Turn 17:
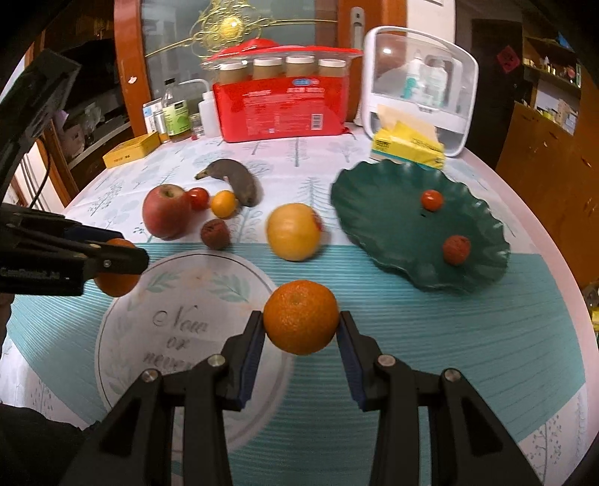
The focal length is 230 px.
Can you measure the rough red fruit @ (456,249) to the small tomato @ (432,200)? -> 3.5 in
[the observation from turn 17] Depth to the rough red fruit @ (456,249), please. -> 7.4 in
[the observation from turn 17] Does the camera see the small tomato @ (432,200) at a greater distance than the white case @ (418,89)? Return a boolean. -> false
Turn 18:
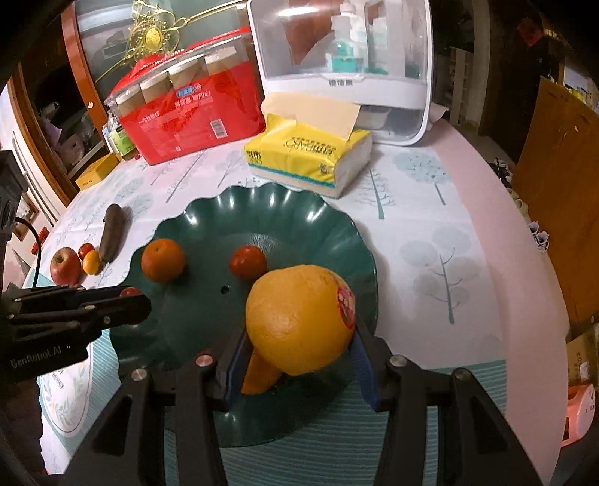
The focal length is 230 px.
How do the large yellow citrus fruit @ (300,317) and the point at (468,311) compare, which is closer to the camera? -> the large yellow citrus fruit @ (300,317)
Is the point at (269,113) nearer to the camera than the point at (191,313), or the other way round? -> the point at (191,313)
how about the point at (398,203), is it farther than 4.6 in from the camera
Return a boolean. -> true
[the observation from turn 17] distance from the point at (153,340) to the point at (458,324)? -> 10.7 in
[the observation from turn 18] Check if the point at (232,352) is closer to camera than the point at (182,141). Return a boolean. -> true
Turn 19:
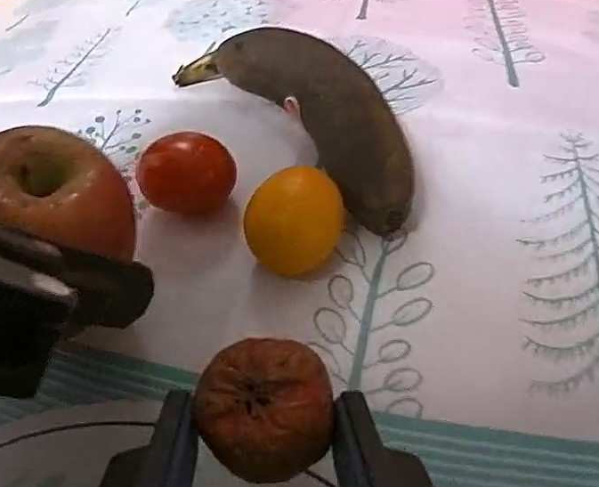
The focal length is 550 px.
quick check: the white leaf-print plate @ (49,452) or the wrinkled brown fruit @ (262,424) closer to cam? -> the wrinkled brown fruit
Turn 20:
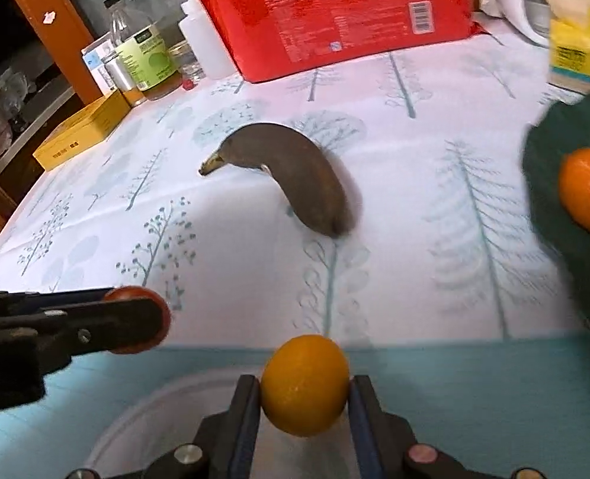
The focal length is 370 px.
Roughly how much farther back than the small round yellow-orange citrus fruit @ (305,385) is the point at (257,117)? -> 8.9 in
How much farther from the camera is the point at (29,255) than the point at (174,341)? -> 6.3 in
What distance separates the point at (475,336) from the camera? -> 5.3 in
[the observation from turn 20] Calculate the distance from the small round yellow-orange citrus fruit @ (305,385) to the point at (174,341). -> 4.2 in
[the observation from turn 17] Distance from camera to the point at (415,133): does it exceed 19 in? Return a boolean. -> false
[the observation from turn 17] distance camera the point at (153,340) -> 6.3 in
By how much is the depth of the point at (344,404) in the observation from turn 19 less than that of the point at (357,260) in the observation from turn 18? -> 2.4 in
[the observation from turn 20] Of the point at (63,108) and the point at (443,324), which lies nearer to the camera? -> the point at (443,324)
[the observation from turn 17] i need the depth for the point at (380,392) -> 2.5 in
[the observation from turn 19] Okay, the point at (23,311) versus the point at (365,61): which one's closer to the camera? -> the point at (23,311)
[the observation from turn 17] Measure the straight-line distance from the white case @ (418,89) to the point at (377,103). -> 4.5 in
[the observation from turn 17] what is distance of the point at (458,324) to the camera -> 6.5 in
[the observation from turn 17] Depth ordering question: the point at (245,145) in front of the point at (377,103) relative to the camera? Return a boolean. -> false
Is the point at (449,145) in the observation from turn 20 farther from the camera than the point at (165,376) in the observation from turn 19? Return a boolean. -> true
